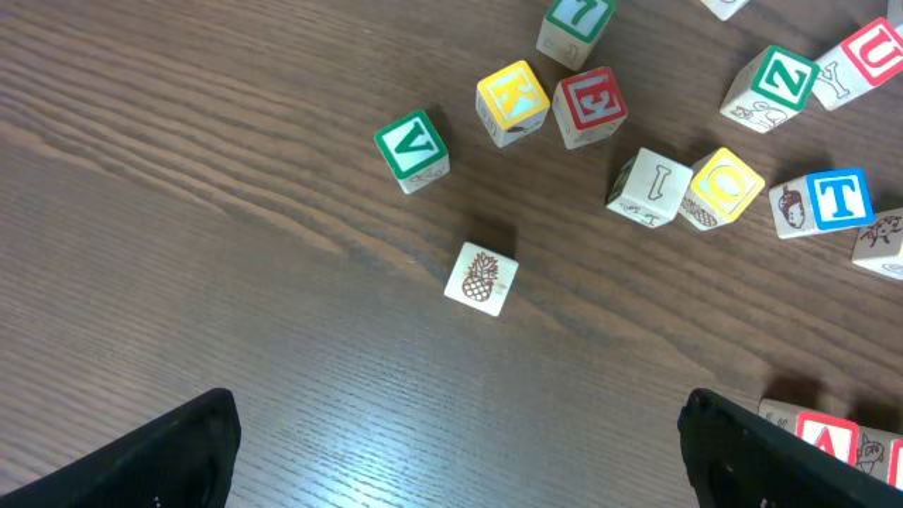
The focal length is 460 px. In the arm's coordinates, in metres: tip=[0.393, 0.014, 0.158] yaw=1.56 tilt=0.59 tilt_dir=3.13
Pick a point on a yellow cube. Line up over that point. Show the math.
Yellow cube: pixel (725, 188)
Where the gripper would land: (451, 354)
Error right in the picture ≈ 0.140 m
Error up in the picture ≈ 0.089 m
Picture right, in the arm's axes = (cos(yaw), sin(yaw)) = (cos(1.56), sin(1.56)) = (0.011, 1.000)
Picture up, in the arm's axes = (-sin(yaw), cos(yaw)) = (-1.000, 0.011)
Move = error right · picture right + error up · picture up = 0.140 · (0.011, 1.000) + 0.089 · (-1.000, 0.011) = (-0.087, 0.141) m
Target = tip + move = (0.393, 0.014) + (-0.087, 0.141) = (0.306, 0.155) m
Distance to move = √((-0.087)² + 0.141²) = 0.166 m
Lined up before moving (within 0.02 m)? 0.166 ≥ 0.02, so no
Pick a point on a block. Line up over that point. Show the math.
Block: pixel (512, 99)
Where the gripper would land: (451, 354)
Error right in the picture ≈ 0.030 m
Error up in the picture ≈ 0.135 m
Picture right, in the arm's axes = (cos(yaw), sin(yaw)) = (cos(1.56), sin(1.56)) = (0.011, 1.000)
Picture up, in the arm's axes = (-sin(yaw), cos(yaw)) = (-1.000, 0.011)
Move = error right · picture right + error up · picture up = 0.030 · (0.011, 1.000) + 0.135 · (-1.000, 0.011) = (-0.135, 0.031) m
Target = tip + move = (0.393, 0.014) + (-0.135, 0.031) = (0.258, 0.045) m
Distance to move = √((-0.135)² + 0.031²) = 0.139 m
Lined up before moving (within 0.02 m)? 0.139 ≥ 0.02, so no
